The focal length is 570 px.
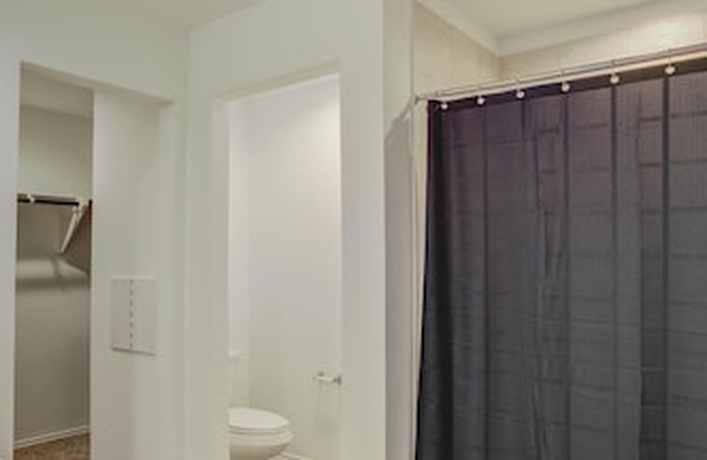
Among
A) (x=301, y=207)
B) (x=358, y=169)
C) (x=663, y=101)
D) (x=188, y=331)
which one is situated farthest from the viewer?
(x=301, y=207)

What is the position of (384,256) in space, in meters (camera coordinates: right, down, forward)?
(0.10, 0.11, 2.13)

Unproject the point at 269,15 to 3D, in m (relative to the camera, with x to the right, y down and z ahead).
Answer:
(-0.37, -0.91, 2.51)

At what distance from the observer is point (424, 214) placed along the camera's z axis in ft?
7.57

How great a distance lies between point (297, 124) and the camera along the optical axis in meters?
3.86

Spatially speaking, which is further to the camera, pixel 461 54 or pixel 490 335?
pixel 461 54

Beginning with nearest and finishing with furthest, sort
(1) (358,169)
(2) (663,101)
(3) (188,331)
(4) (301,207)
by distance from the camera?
(2) (663,101) → (1) (358,169) → (3) (188,331) → (4) (301,207)

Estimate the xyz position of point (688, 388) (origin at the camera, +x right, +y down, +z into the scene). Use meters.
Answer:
(0.99, 0.48, 1.78)

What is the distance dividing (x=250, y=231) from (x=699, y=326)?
2.90 m

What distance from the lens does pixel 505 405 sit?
82.1 inches

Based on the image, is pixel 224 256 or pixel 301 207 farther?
pixel 301 207

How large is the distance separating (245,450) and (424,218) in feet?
5.42

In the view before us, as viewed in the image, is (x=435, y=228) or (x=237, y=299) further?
(x=237, y=299)

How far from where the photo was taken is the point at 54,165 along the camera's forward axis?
164 inches

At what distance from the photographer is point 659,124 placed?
1.89 m

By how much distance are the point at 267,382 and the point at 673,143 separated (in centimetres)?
286

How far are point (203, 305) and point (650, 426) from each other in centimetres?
184

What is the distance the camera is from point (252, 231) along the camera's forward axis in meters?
4.06

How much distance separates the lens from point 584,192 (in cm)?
199

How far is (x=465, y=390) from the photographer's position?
215 centimetres

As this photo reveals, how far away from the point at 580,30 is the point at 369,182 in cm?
145

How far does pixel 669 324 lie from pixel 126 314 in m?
2.37

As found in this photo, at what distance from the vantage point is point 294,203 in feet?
12.6
